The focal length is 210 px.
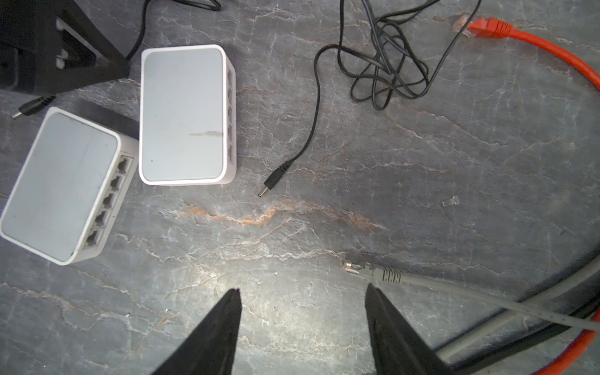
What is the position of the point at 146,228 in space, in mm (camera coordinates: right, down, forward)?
(-136, 39, 182)

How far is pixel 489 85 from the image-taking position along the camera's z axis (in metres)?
0.181

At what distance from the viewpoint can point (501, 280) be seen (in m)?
0.170

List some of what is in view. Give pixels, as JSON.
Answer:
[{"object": "red cable", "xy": [555, 49]}, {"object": "black plug", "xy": [30, 108]}, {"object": "gray cable", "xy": [383, 274]}]

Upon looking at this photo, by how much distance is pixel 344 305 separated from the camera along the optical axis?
172 mm

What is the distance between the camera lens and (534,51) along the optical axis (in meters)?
0.182

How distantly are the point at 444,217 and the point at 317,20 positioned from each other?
195 mm

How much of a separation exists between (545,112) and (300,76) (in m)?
0.210

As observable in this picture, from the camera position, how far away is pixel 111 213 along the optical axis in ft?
0.586

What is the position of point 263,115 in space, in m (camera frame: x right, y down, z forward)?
(-0.035, -0.053, 0.186)

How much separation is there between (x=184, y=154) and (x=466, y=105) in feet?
0.777

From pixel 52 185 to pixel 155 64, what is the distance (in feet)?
0.397

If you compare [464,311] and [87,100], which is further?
[87,100]

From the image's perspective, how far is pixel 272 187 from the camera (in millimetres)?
175

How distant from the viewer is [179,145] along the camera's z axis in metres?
0.164

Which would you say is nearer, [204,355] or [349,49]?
[204,355]

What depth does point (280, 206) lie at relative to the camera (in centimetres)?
17.9

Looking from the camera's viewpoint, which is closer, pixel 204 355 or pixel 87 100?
pixel 204 355
